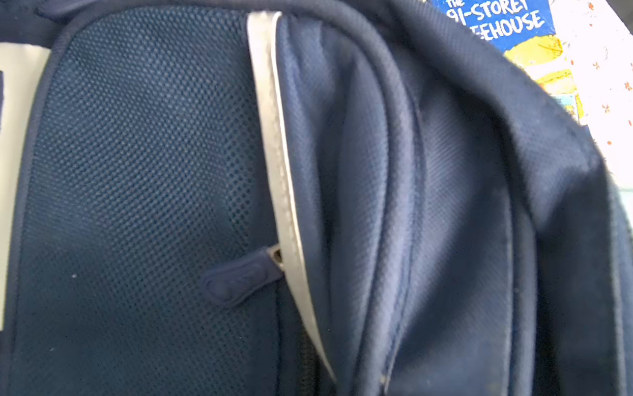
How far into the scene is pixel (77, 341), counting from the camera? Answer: 0.12 m
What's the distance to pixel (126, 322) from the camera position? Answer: 0.11 m
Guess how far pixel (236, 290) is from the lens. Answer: 0.09 m
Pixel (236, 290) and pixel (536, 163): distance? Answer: 0.08 m
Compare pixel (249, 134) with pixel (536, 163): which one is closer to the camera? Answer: pixel (536, 163)
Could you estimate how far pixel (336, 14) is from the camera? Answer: 0.08 m
